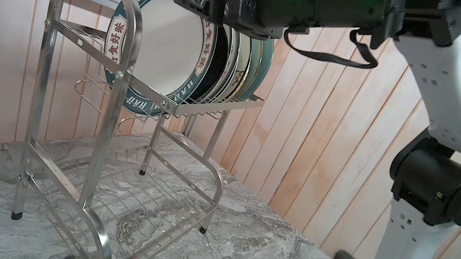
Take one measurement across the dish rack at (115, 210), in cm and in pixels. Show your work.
Physical span ≈ 39.9 cm
Opposite edges: (28, 123), (216, 206)
Span in pixels = √((216 − 28)² + (206 − 123)²) = 206 px
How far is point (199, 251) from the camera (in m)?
0.56
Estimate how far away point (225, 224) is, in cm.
67.6
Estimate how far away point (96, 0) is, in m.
0.60
